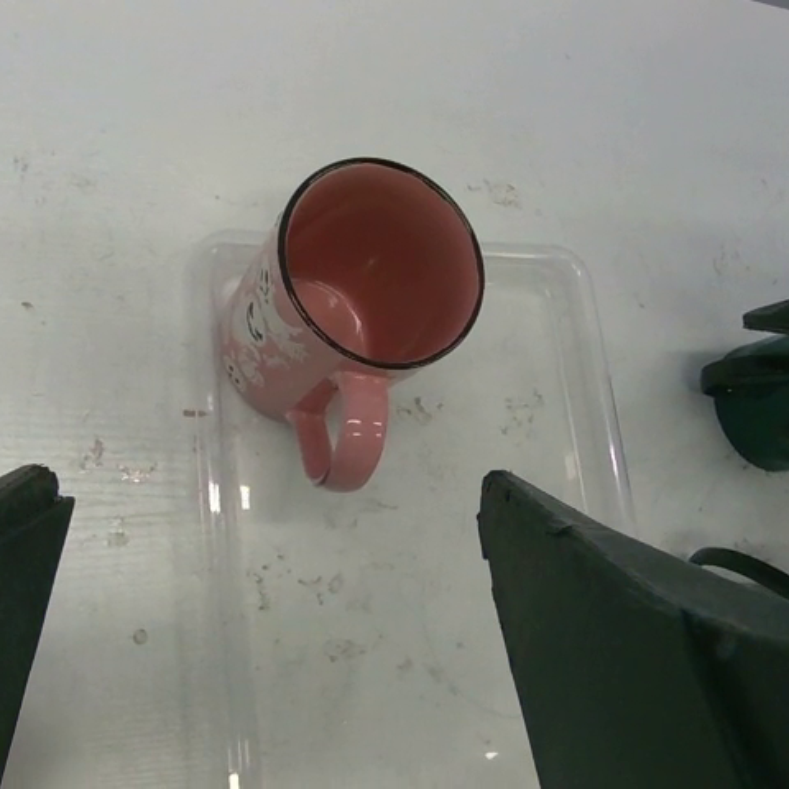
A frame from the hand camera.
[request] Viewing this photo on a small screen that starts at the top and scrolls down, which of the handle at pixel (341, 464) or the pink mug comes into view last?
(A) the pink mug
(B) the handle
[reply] (B)
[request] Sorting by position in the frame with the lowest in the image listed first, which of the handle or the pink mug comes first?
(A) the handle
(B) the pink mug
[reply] (A)
